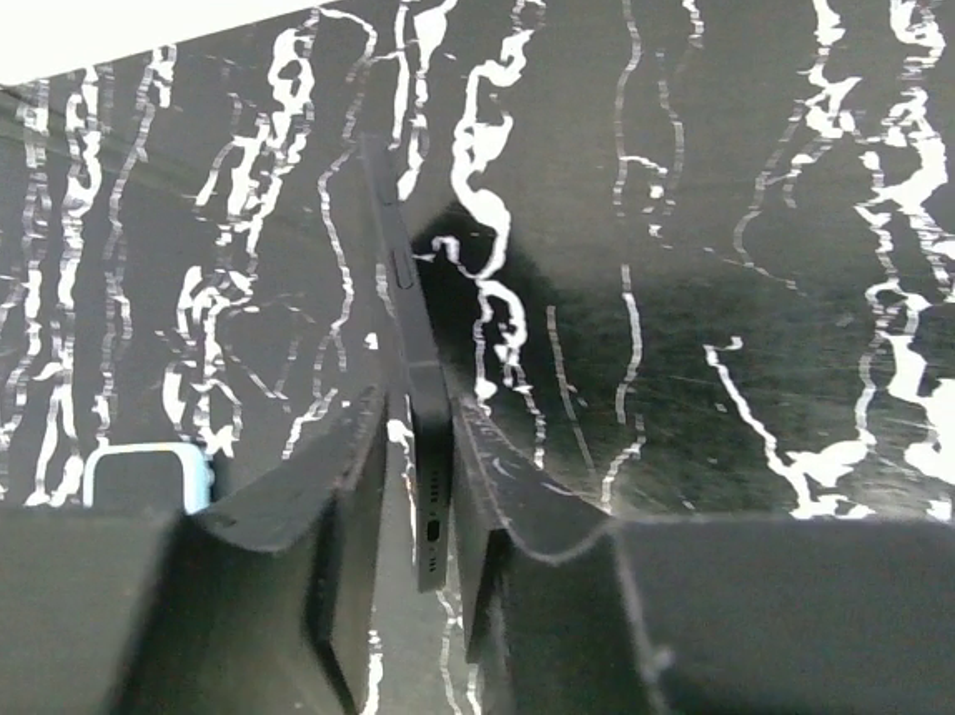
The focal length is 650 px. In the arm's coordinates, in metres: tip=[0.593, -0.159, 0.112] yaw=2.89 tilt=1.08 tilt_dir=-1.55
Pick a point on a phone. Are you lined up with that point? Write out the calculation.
Phone: at (135, 474)
Spot straight below the gripper: (539, 412)
Error right in the picture: about -0.203 m
Error up in the picture: about -0.031 m
Picture right, in the arm's axes = (cos(yaw), sin(yaw)) = (cos(2.89), sin(2.89)) = (-0.969, 0.249)
Picture up, in the arm's axes = (-sin(yaw), cos(yaw)) = (-0.249, -0.969)
Move = error right * picture right + error up * picture up = -0.203 * (-0.969, 0.249) + (-0.031) * (-0.249, -0.969) = (0.204, -0.021) m
Goal = tip + move = (0.593, -0.159) + (0.204, -0.021) = (0.797, -0.180) m
Length of the move = sqrt(0.204^2 + (-0.021)^2) = 0.205 m
Lined up (within 0.02 m)? 0.205 >= 0.02, so no
